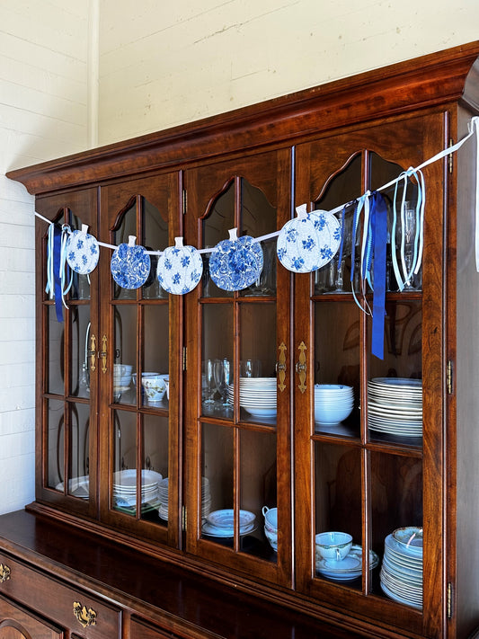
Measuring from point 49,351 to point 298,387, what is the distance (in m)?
1.11

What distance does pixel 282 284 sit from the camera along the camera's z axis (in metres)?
1.42

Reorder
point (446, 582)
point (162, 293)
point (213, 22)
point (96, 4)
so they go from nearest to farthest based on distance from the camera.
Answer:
point (446, 582)
point (162, 293)
point (213, 22)
point (96, 4)

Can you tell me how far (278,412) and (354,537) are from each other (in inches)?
13.3

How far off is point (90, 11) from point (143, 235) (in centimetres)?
128

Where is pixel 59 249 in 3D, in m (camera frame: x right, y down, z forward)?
(-0.65, -0.25, 2.04)

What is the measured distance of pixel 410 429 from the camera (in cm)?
123

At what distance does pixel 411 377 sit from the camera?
1238mm

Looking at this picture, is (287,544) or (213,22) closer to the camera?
(287,544)

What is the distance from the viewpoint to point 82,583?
5.17 feet

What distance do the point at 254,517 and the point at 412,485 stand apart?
0.45m

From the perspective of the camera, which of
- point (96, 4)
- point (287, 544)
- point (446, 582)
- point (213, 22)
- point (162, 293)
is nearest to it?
point (446, 582)

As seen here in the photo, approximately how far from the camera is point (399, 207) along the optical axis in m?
1.26

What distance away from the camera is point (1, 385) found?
6.95ft

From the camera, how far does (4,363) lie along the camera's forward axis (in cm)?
213

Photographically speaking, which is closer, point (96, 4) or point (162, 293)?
point (162, 293)

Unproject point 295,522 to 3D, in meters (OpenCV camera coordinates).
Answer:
(0.14, 0.50, 1.39)

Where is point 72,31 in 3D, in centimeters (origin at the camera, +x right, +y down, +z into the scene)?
(-70, -120, 237)

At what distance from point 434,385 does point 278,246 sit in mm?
499

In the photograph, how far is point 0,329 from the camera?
83.5 inches

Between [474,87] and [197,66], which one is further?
[197,66]

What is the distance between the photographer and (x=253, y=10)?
192cm

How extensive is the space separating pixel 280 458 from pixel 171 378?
43 centimetres
